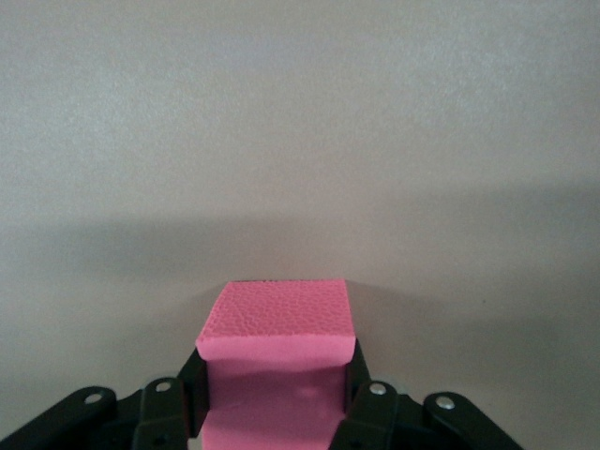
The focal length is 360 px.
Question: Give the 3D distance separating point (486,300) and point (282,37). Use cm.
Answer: roughly 16 centimeters

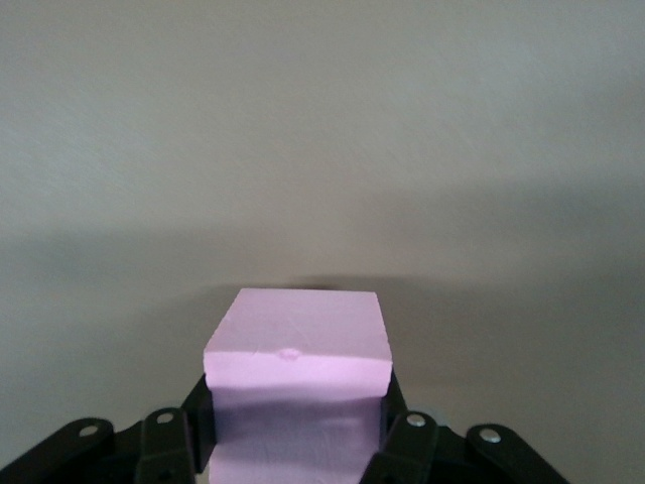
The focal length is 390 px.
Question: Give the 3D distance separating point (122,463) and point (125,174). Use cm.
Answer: roughly 16 centimeters

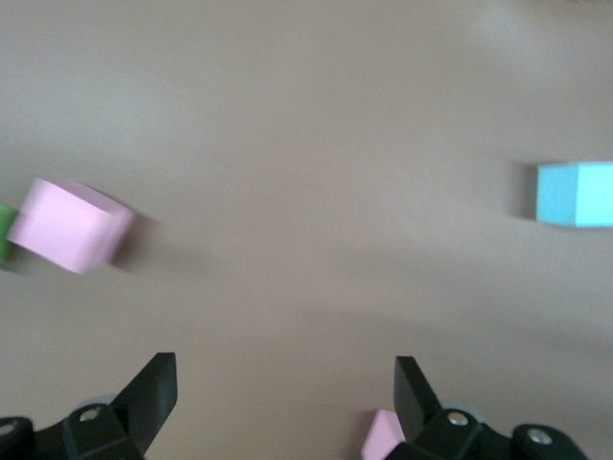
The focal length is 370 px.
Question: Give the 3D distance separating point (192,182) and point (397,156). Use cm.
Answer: roughly 22 centimeters

